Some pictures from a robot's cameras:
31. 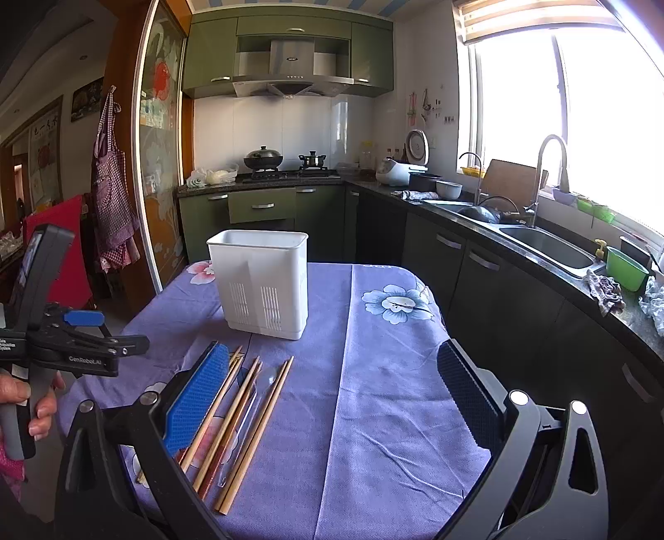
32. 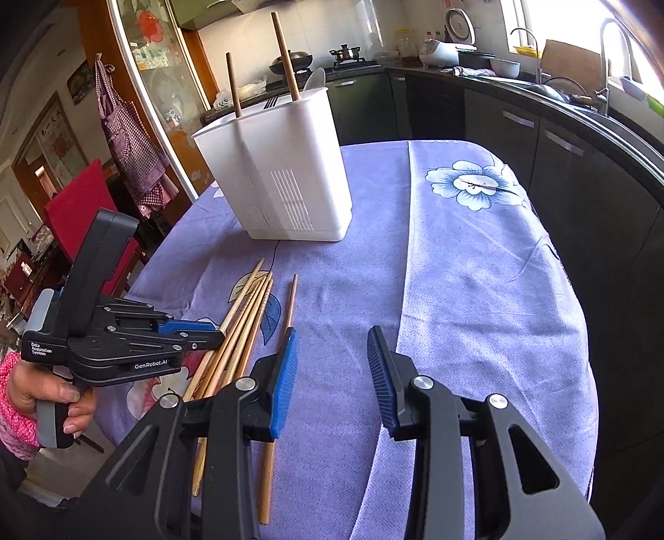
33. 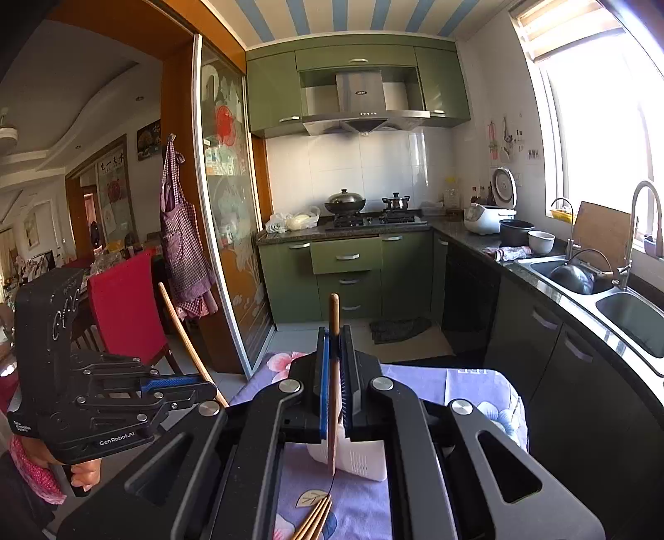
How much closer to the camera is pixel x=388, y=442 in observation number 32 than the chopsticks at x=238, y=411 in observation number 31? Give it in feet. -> 0.4
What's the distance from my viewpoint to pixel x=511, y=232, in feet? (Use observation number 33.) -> 3.4
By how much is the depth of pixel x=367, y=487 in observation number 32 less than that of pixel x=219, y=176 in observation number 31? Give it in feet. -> 5.5
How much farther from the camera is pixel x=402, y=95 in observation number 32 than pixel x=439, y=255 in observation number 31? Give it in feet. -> 1.1
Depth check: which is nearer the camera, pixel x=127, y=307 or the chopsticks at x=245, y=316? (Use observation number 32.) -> pixel x=127, y=307
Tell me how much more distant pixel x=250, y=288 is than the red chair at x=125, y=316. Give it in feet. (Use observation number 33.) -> 2.6
